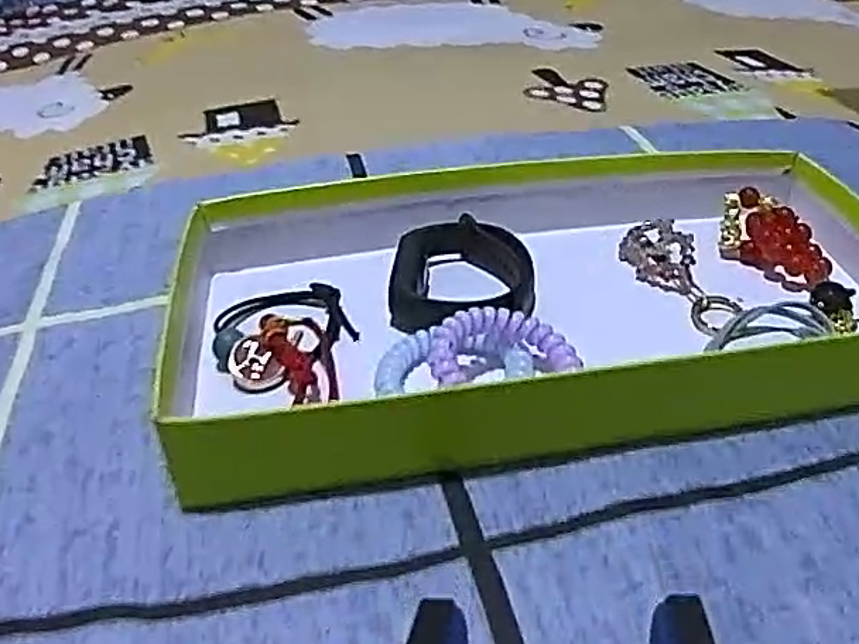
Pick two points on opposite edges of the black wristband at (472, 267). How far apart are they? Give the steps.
Actual span ≈ 5.7 cm
Edge pixels: (388, 281), (532, 258)
Apparent span = √((532 − 388)² + (281 − 258)²) = 146 px
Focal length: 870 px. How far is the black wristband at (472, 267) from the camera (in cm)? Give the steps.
Distance = focal length × actual span ÷ apparent span = 870 × 5.7 ÷ 146 = 34.0 cm
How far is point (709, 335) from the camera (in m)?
0.322
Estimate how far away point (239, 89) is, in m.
0.769
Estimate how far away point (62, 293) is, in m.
0.340
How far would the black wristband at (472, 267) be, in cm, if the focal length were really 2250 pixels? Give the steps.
Distance = focal length × actual span ÷ apparent span = 2250 × 5.7 ÷ 146 = 87.8 cm
